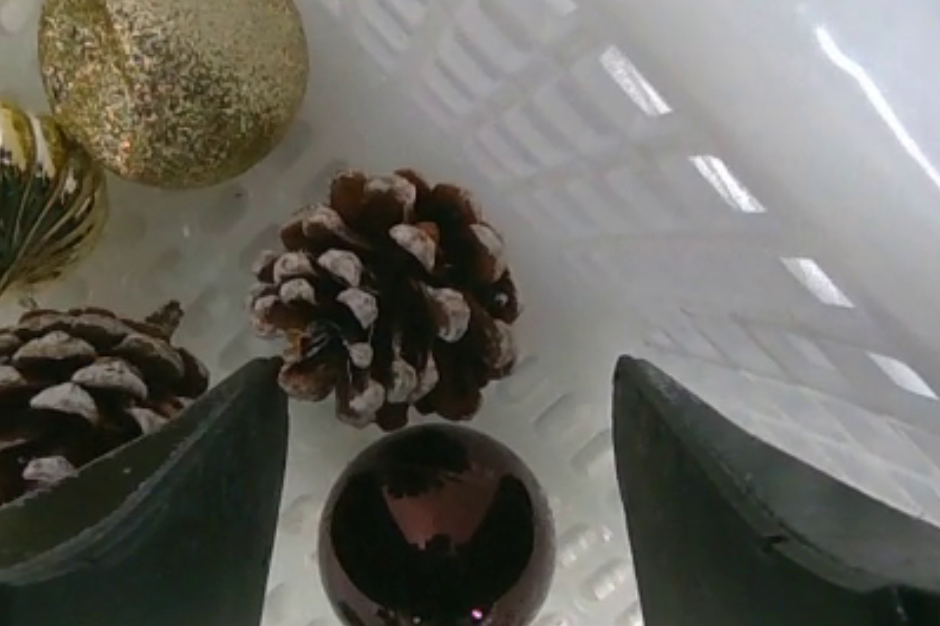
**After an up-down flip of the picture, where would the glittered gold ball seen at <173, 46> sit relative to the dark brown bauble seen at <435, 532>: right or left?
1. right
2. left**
2

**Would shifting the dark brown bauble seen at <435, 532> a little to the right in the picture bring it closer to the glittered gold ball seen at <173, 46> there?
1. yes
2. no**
2

